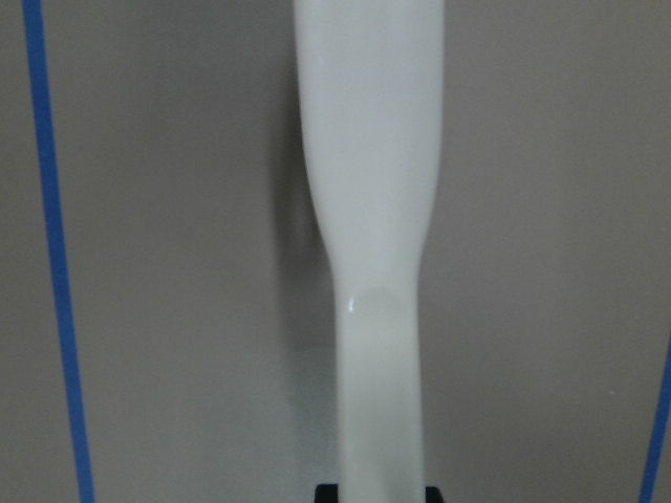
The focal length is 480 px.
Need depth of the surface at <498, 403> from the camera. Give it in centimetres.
about 32.9 cm

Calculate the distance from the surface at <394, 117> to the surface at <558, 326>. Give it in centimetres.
about 24.7 cm

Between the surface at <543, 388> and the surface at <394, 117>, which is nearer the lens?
the surface at <394, 117>

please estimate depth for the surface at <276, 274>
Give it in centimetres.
about 30.1 cm

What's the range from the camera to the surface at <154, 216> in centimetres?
about 28.8 cm

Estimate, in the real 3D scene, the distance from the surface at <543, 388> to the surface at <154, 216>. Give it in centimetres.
about 27.5 cm

